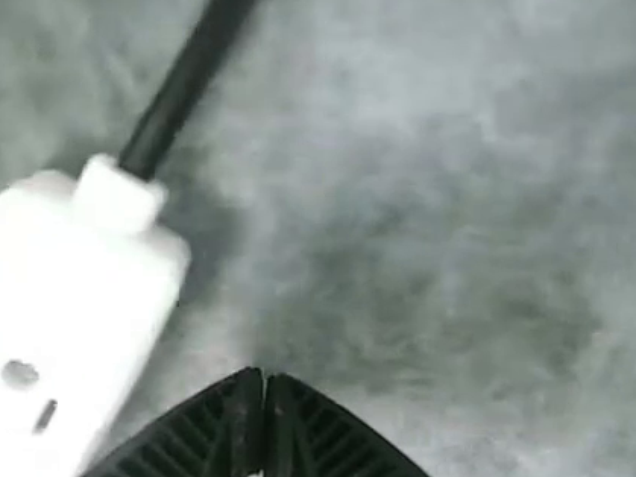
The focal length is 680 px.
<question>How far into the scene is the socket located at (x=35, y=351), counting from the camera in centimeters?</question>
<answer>around 9.7 centimetres</answer>
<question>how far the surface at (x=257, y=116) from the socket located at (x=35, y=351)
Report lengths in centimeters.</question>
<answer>around 4.7 centimetres</answer>
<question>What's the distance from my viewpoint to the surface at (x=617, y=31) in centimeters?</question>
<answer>around 10.0 centimetres</answer>
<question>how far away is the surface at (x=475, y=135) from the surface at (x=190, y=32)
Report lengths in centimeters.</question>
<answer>around 4.5 centimetres</answer>
